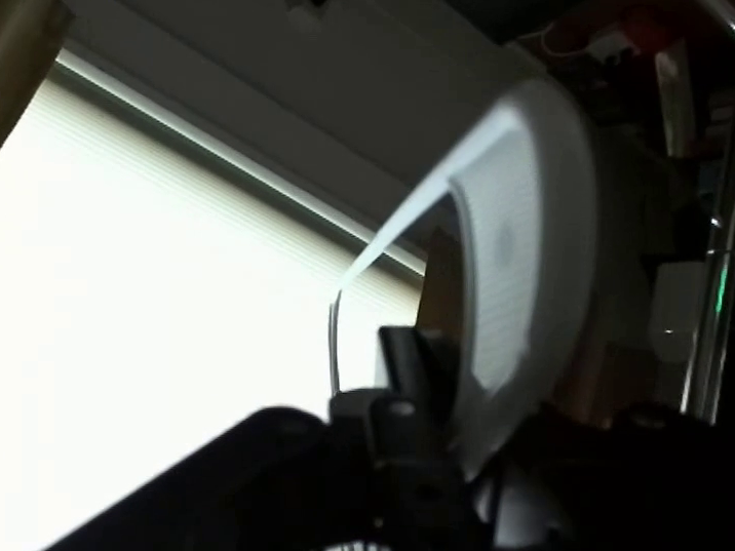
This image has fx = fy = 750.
The depth at the point at [241, 138] is 1.6 meters.
Between the point at [124, 476] and the point at [192, 480], the one lying at greater depth is the point at [124, 476].
For the point at [258, 227] versus the point at [719, 358], closer to the camera is the point at [719, 358].
The depth of the point at [229, 226] is 1.6 meters.
The range from the camera to the point at [582, 405] is 1.8 meters.
The point at [258, 227] and the point at [241, 138] sit about 0.2 meters from each other.
